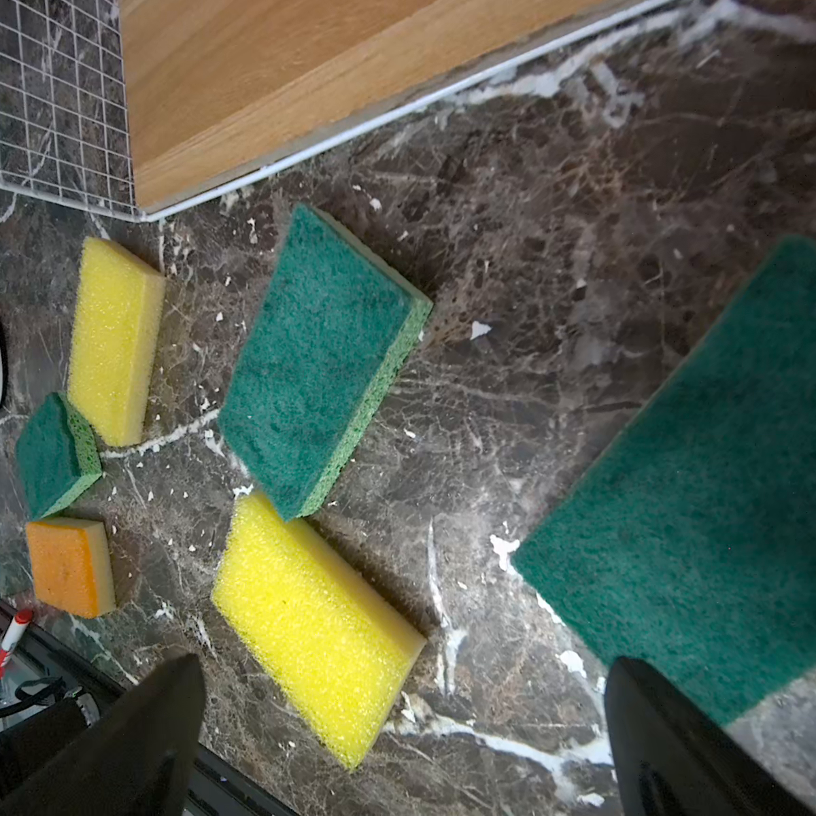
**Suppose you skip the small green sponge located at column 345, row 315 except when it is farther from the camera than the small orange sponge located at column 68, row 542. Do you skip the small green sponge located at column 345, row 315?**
yes

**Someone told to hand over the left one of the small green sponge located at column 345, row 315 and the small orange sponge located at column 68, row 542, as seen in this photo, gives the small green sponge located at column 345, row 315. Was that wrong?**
yes

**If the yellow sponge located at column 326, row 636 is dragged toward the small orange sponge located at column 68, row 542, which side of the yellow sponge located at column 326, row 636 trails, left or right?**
right

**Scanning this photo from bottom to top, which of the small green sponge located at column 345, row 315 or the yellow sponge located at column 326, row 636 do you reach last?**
the small green sponge

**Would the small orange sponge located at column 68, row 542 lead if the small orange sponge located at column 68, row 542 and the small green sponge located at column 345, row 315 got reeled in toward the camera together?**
no

